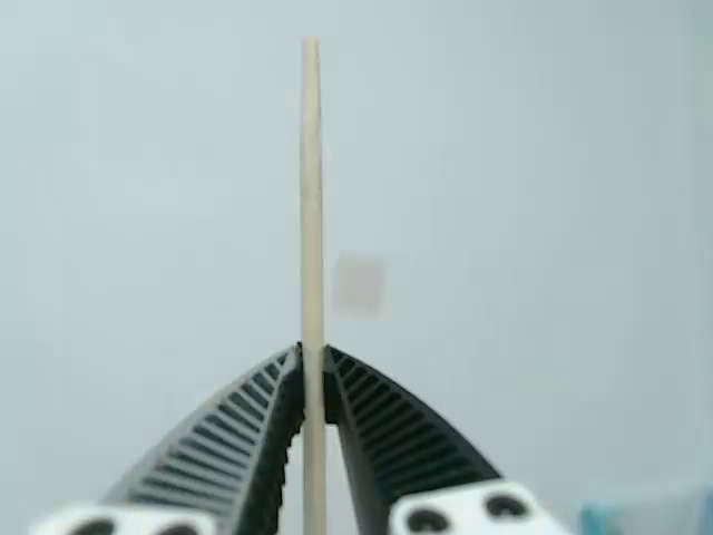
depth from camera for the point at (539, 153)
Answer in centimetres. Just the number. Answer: 56.2
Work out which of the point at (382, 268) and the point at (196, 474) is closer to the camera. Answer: point at (196, 474)
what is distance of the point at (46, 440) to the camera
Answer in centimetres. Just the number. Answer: 39.7
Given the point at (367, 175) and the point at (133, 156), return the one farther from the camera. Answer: point at (367, 175)
